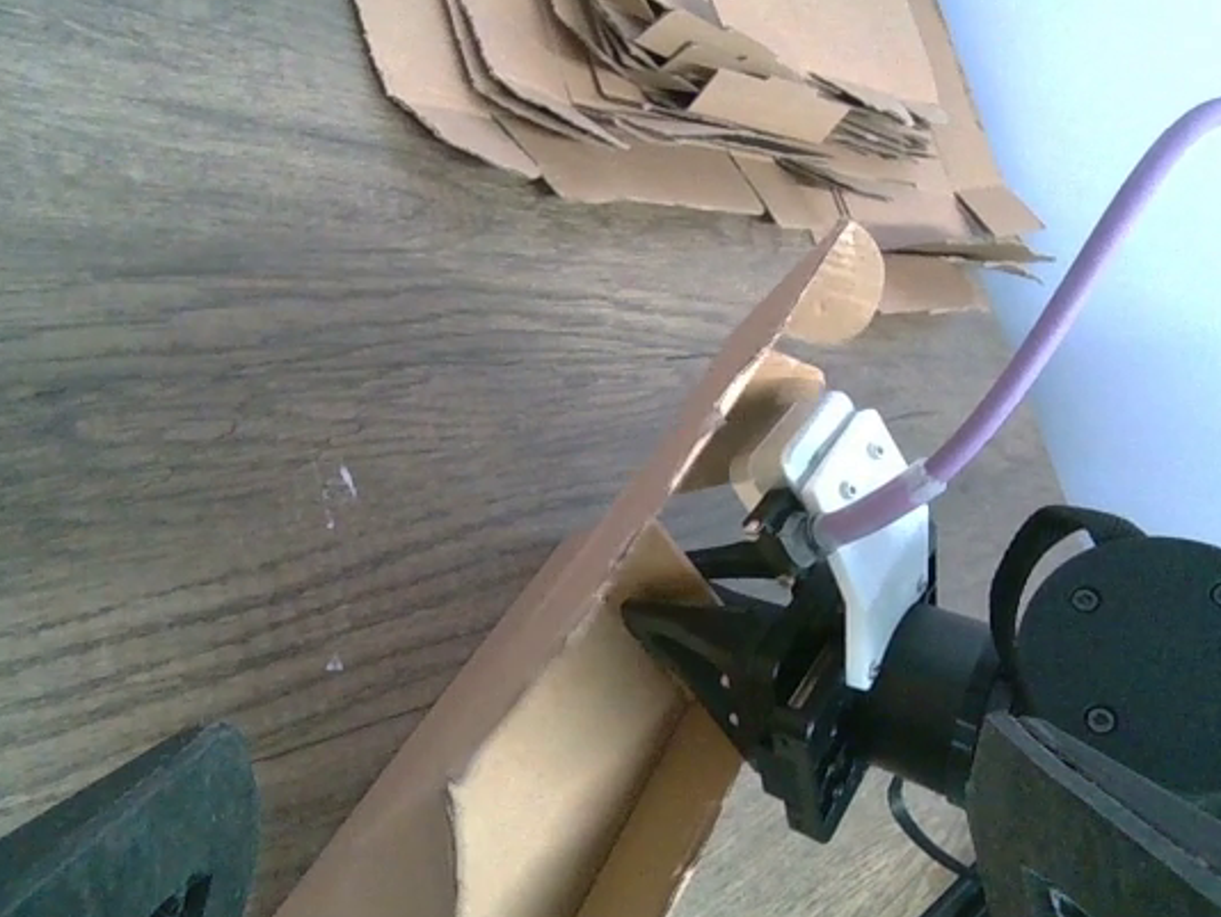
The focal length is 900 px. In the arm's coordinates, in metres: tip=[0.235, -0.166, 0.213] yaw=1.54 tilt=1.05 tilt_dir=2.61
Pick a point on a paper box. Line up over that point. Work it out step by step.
Paper box: at (524, 840)
Going straight down, the gripper lands at: (129, 828)
Gap right in the picture ≈ 0.116 m
Gap up in the picture ≈ -0.002 m
Picture right, in the arm's axes = (cos(yaw), sin(yaw)) = (cos(1.54), sin(1.54)) = (0.031, 1.000)
Picture up, in the arm's axes = (-sin(yaw), cos(yaw)) = (-1.000, 0.031)
Move = gap right · picture right + gap up · picture up = 0.116 · (0.031, 1.000) + (-0.002) · (-1.000, 0.031) = (0.006, 0.116) m
New position = tip + move = (0.235, -0.166) + (0.006, 0.116) = (0.241, -0.050) m
Length of the move = √(0.006² + 0.116²) = 0.116 m
Already lined up (within 0.02 m)? 0.116 ≥ 0.02, so no
